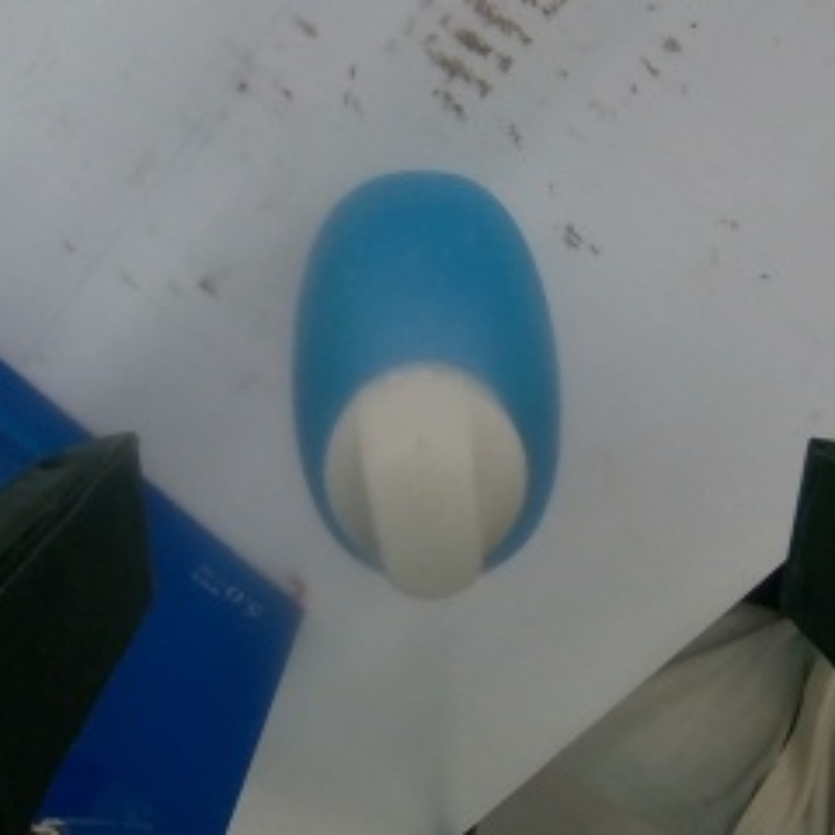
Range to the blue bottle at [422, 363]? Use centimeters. Approximately 12.7 centimeters.
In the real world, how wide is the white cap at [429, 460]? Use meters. Approximately 0.031 meters.
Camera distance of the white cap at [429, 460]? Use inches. Approximately 4.5 inches.
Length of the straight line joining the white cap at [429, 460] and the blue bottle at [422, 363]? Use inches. Approximately 0.8 inches.
